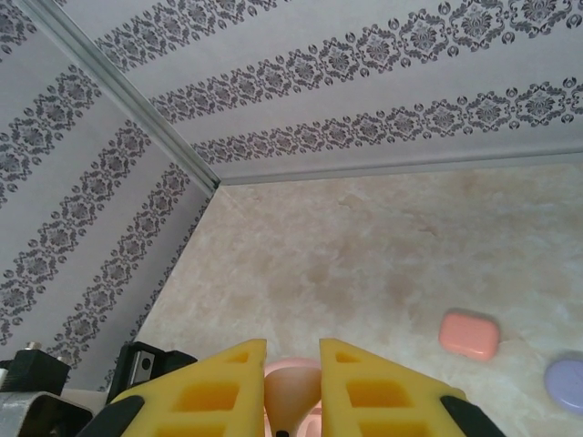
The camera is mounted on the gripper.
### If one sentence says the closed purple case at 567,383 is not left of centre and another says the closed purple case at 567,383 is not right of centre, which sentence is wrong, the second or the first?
the second

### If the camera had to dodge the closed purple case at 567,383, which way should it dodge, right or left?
left

